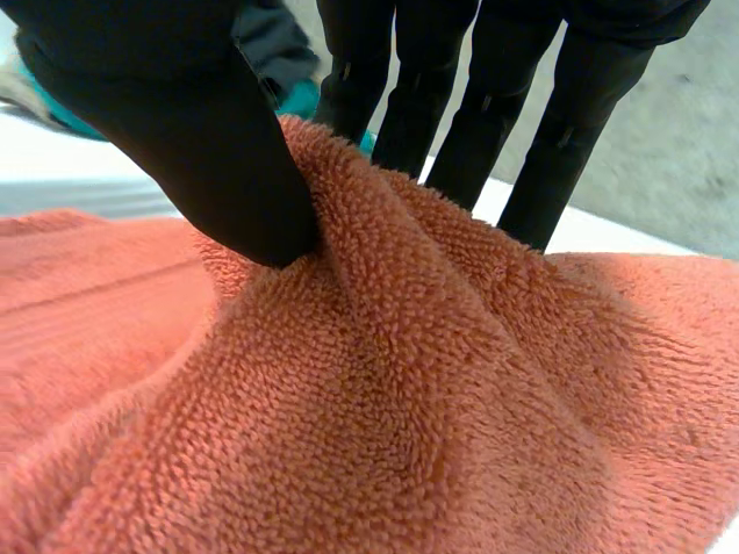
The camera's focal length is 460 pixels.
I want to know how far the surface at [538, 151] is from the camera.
I'd say 12.8 centimeters.

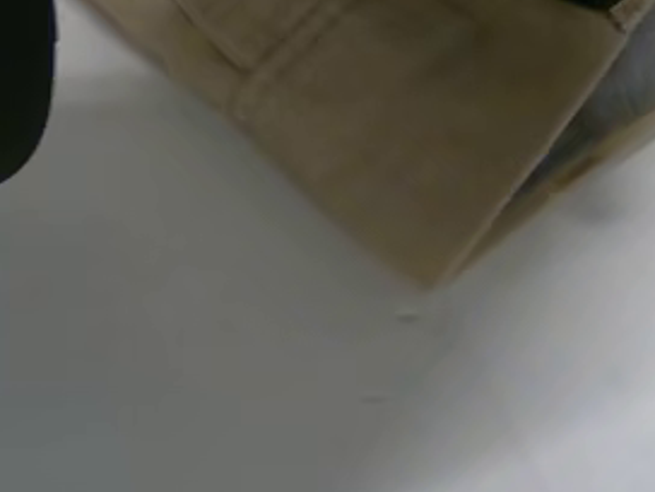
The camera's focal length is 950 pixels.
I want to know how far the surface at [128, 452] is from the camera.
I'd say 11.8 centimeters.

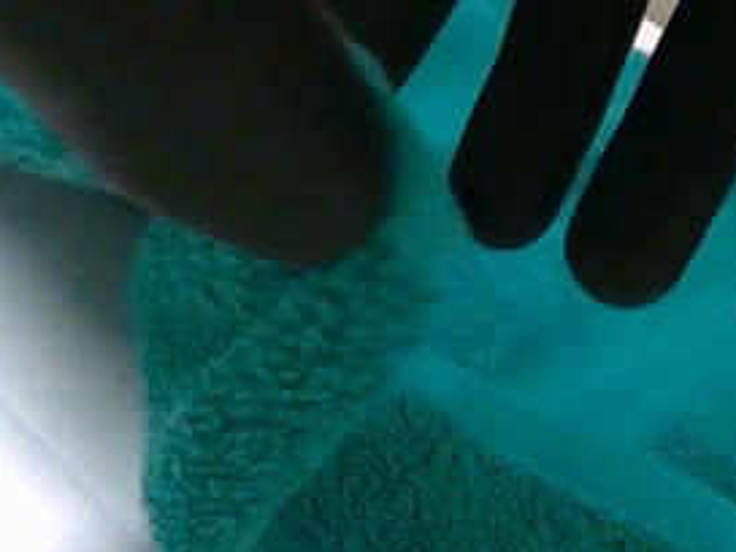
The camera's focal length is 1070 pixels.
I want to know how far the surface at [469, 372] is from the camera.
I'd say 24.2 centimeters.

